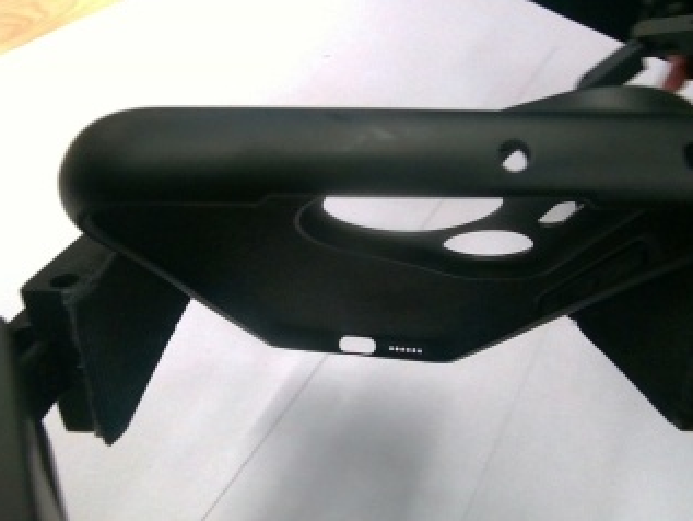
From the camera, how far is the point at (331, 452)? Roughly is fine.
8 inches
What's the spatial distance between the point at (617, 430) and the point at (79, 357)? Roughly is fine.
10 inches
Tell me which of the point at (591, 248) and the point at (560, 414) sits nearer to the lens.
The point at (591, 248)
